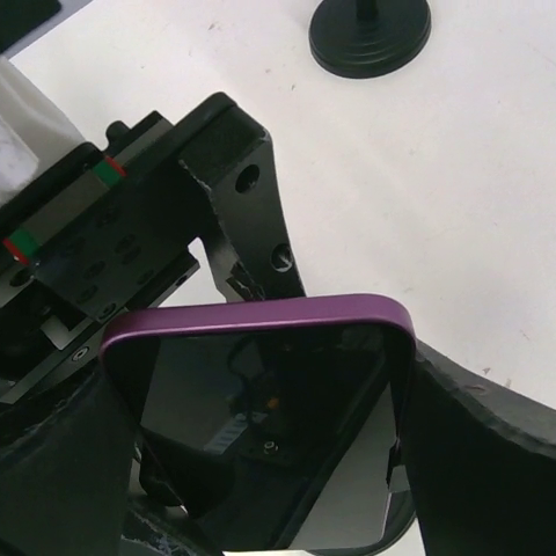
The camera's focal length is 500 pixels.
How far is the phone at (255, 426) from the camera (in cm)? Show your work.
True span: about 6.2 cm
Opposite edges: (140, 434), (395, 418)
Span in the image = sqrt((395 - 140)^2 + (434 - 418)^2) = 256 px
Distance = focal length * true span / span in the image = 500 * 6.2 / 256 = 12.1 cm
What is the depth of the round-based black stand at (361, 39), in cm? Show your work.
True span: about 10.6 cm
Opposite edges: (311, 39), (426, 39)
Span in the image = 426 - 311 = 115 px
Distance = focal length * true span / span in the image = 500 * 10.6 / 115 = 46.1 cm
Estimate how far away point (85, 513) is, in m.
0.10
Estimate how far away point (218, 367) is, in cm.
10.7
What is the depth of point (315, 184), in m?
0.42
